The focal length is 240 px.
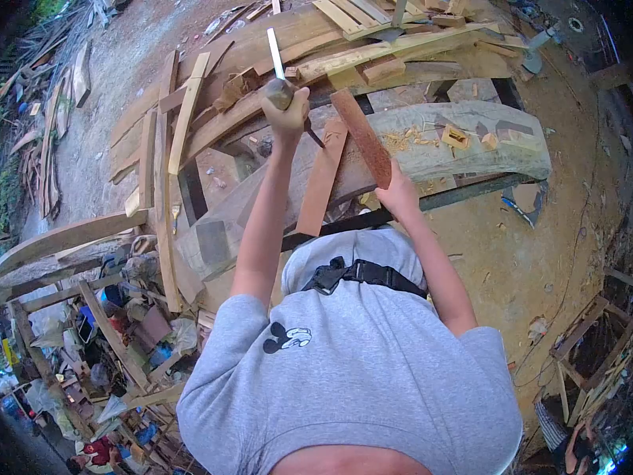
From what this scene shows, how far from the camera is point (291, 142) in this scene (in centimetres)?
32.6

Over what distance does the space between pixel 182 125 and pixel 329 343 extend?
2.163 ft

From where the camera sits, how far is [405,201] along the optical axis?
0.404 meters

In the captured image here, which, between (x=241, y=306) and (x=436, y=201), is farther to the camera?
(x=436, y=201)

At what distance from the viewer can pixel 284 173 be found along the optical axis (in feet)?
1.127

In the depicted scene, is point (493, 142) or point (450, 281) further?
point (493, 142)

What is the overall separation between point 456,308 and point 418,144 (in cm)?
34.8

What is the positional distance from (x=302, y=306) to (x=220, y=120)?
1.776 feet

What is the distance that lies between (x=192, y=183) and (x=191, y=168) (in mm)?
49

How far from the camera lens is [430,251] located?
0.360m

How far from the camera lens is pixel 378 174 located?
44.6 centimetres

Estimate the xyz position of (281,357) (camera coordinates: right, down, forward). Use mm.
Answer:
(-34, 114, 211)

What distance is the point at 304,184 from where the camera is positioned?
0.509 m

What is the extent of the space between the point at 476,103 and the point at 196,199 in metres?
0.819

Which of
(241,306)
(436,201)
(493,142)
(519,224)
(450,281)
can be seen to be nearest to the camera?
(241,306)

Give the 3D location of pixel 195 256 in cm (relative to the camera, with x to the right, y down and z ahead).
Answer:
(-31.2, 4.8, 57.4)

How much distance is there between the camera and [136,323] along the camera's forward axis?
49.96 inches

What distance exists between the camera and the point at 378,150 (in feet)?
1.436

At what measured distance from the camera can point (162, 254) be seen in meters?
0.609

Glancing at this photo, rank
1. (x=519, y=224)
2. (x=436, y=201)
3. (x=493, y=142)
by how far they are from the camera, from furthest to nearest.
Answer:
1. (x=519, y=224)
2. (x=436, y=201)
3. (x=493, y=142)

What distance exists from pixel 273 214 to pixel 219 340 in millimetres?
190

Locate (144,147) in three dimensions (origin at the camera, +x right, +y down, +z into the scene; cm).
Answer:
(-55.5, -29.7, 60.4)
